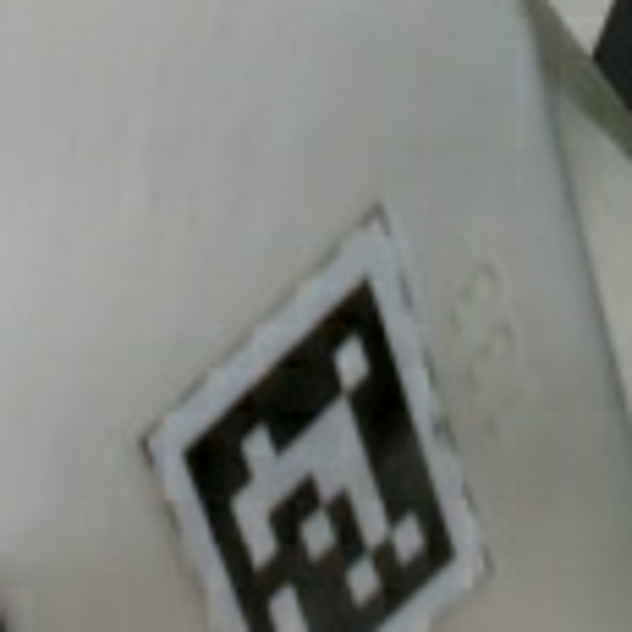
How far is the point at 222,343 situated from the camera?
77 mm

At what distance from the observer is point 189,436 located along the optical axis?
0.258 feet

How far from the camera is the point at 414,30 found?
2.89 inches

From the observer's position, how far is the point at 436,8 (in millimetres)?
73

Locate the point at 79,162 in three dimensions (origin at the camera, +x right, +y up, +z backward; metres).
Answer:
(-0.020, 0.007, -0.071)

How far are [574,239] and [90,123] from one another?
0.143 ft

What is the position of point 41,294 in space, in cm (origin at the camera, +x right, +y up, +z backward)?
(-2.3, 0.1, -7.3)

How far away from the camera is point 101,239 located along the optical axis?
0.240ft

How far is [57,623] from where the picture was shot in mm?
81

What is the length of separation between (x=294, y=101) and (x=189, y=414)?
1.9 cm

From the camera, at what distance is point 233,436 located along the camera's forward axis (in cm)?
7.9

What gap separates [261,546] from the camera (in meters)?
0.08
